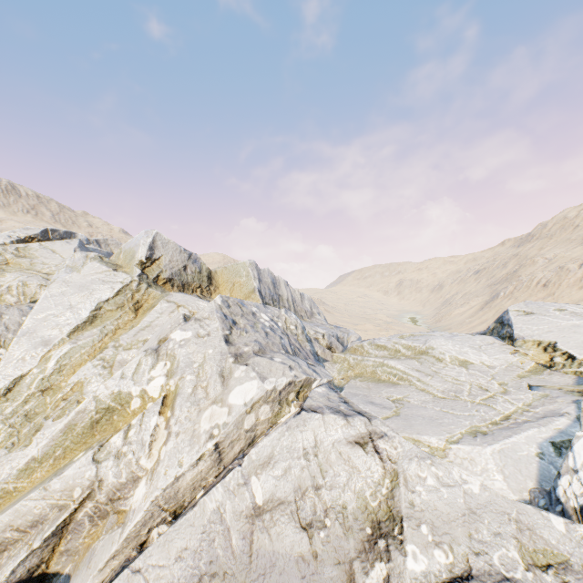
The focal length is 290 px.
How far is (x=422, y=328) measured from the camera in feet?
218

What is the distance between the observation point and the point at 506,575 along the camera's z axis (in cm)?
363

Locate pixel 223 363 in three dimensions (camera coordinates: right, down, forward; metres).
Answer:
(-1.81, 1.93, 7.75)

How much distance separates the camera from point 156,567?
496 centimetres

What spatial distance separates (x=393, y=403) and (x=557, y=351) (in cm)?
609

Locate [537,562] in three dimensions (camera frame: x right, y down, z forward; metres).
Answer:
(3.20, 3.52, 3.79)

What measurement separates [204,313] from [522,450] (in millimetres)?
9167

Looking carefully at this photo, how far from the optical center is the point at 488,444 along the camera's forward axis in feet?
22.0

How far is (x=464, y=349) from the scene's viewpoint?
11.8 meters

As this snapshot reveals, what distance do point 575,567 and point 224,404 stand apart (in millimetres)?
6057

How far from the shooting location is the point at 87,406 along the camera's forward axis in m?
7.52

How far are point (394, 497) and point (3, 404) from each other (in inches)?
590

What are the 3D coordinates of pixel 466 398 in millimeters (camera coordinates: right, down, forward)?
(5494, 3353, 9133)

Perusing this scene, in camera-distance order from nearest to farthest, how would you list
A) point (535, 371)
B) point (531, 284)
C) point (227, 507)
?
point (227, 507) < point (535, 371) < point (531, 284)

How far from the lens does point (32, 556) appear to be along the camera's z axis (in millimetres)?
5922

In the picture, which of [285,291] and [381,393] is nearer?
[381,393]

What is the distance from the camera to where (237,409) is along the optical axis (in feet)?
21.4

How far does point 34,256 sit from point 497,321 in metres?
29.6

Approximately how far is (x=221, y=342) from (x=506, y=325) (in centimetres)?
1243

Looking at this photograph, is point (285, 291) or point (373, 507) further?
point (285, 291)

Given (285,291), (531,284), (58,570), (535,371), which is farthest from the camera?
(531,284)

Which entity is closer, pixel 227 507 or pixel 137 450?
pixel 227 507

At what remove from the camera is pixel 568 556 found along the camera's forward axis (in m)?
3.79
